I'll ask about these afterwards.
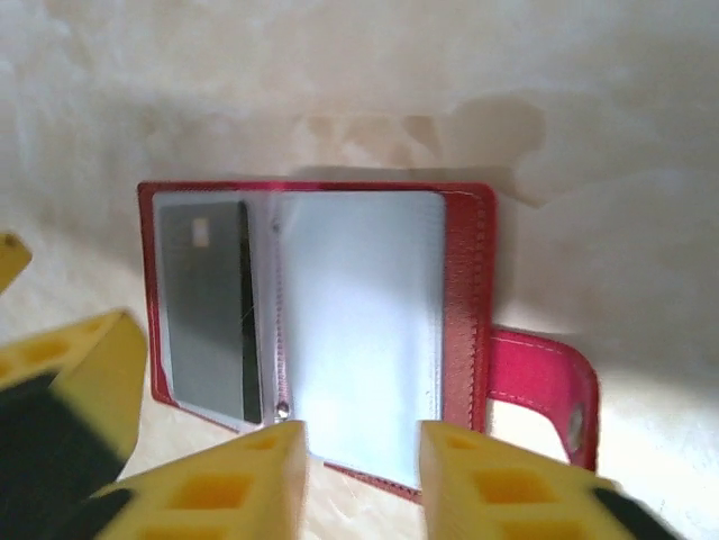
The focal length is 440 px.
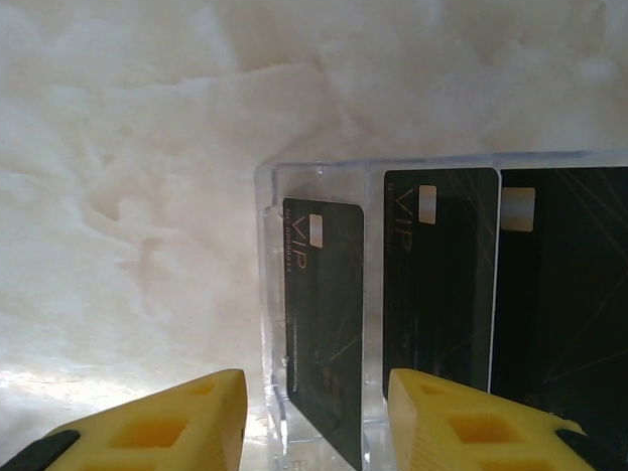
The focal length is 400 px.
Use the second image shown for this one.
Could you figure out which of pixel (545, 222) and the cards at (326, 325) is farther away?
cards at (326, 325)
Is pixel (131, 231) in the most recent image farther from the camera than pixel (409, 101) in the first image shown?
yes
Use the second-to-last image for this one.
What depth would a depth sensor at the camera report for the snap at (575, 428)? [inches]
4.7
